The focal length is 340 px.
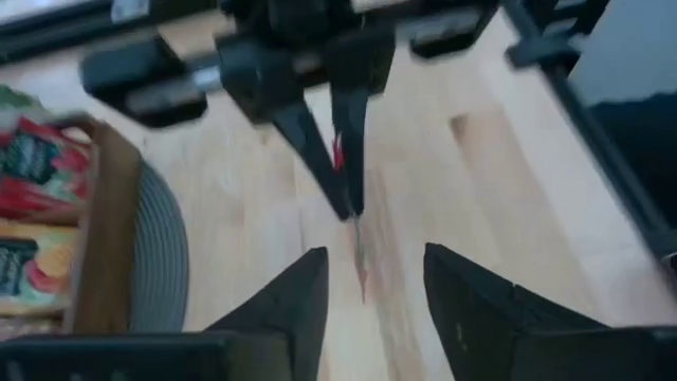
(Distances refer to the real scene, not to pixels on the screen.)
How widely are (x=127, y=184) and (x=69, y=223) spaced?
0.05m

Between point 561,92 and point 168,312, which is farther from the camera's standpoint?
point 561,92

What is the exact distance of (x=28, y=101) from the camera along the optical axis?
371 millimetres

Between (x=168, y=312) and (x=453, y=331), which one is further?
(x=168, y=312)

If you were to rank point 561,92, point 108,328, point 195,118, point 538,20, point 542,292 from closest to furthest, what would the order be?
point 195,118, point 542,292, point 108,328, point 561,92, point 538,20

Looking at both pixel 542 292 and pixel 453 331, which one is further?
pixel 542 292

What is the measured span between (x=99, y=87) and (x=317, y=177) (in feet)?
0.31

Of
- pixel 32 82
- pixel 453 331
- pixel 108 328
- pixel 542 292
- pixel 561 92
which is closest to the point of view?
pixel 453 331

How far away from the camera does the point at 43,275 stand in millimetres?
242

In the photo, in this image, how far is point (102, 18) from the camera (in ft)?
1.46

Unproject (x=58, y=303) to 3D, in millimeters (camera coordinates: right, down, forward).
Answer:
(-196, 75, 234)

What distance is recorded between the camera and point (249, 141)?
32.8 cm

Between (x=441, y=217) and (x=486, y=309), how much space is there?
198 millimetres

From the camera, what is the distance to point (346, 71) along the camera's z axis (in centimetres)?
14.2

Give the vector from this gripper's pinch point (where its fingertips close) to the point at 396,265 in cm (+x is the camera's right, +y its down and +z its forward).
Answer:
(3.0, 3.2, 14.0)

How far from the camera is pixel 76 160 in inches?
11.51

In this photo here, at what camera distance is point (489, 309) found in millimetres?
67

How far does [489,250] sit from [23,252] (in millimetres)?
331

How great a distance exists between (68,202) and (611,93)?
507 mm

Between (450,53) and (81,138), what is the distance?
33.3 cm

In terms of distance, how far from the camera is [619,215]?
0.24 meters

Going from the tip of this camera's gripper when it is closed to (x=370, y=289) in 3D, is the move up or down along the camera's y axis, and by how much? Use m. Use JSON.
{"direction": "down", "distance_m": 0.049}

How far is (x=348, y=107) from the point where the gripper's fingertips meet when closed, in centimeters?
6.8

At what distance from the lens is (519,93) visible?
298mm

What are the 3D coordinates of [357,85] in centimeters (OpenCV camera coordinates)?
(0.7, -4.6, 14.5)

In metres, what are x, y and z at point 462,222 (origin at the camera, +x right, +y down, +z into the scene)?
(0.090, 0.021, 0.255)

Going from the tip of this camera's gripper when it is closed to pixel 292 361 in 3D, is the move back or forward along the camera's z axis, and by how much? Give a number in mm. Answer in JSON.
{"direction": "back", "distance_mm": 49}
